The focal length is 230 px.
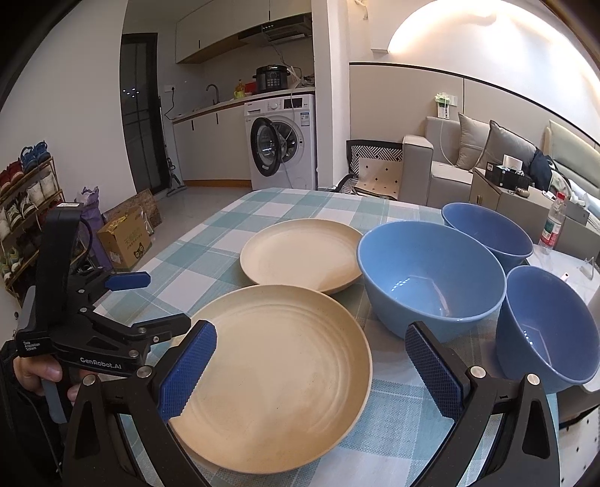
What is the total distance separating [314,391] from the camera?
193 mm

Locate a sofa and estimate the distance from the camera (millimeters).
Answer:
[451,174], 1306 millimeters

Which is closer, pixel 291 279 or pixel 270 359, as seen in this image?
pixel 270 359

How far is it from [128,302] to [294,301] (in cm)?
28.7

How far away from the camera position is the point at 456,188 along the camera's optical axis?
1209mm

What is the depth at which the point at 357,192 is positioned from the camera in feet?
6.641

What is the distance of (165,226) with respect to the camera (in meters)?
1.800

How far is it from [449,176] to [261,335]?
1542 mm

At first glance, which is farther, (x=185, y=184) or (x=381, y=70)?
(x=185, y=184)

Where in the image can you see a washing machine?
(281,150)

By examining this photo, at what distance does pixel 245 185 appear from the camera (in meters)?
2.427

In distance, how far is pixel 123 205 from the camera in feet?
4.691

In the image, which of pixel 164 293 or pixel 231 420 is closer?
pixel 231 420

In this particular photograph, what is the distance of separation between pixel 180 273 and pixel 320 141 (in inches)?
68.13

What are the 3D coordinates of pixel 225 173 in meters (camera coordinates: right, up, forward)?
(-0.977, 0.988, 2.437)

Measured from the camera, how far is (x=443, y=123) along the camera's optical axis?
1628 mm

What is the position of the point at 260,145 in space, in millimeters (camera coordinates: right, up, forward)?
(-441, 1023, 1884)

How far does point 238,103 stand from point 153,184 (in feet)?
5.329

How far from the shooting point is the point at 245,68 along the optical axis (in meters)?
2.036

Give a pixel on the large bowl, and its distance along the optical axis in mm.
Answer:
[431,274], 303 mm

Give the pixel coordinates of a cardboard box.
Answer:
(126, 240)

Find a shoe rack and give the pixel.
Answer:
(26, 210)
